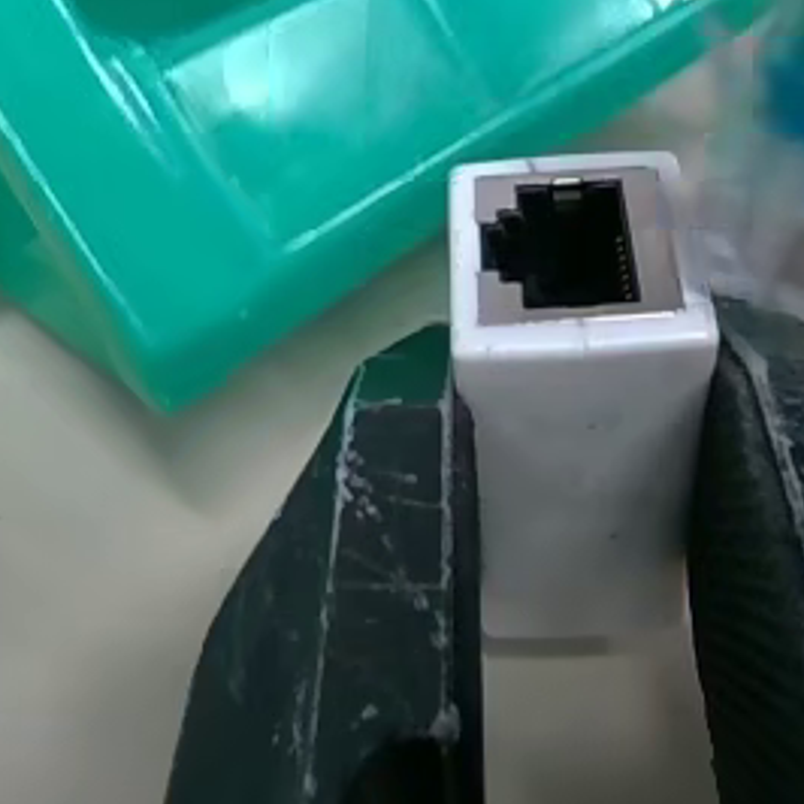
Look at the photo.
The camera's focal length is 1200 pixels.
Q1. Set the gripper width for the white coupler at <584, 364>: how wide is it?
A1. 17 millimeters.

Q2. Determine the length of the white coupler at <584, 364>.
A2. 38 millimeters.

